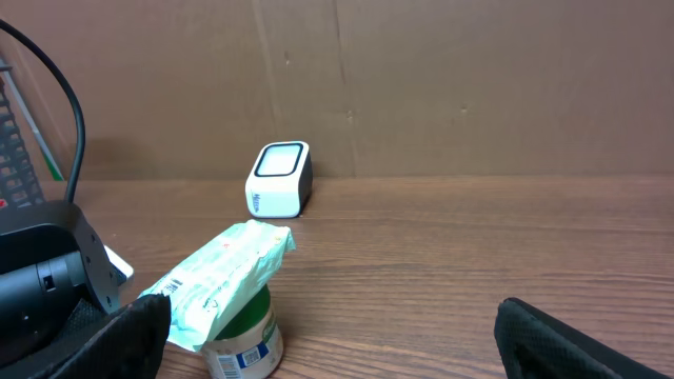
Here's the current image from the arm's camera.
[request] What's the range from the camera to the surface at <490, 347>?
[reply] ~28.6 cm
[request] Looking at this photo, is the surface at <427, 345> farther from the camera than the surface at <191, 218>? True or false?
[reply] false
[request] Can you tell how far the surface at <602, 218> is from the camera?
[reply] ~42.6 cm
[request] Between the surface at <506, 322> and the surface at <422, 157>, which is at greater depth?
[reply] the surface at <422, 157>
